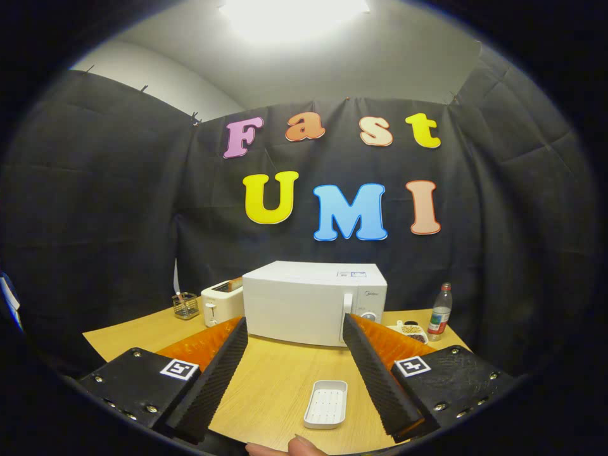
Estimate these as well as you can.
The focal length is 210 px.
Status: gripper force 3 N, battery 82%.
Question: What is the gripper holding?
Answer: The gripper isn't holding anything.

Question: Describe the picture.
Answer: A two-fingered gripper points toward a white microwave and other small items, with colourful letters spelling "Fast UMI" on a black curtain behind.

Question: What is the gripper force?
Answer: The gripper force is 3 N.

Question: Let me know the depth of the small basket at (185, 305). I need it in inches. Number only.
Answer: 26

Question: What's the depth of the toaster at (221, 303) in this frame (inches)? Number only.
Answer: 22

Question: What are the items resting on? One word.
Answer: Table

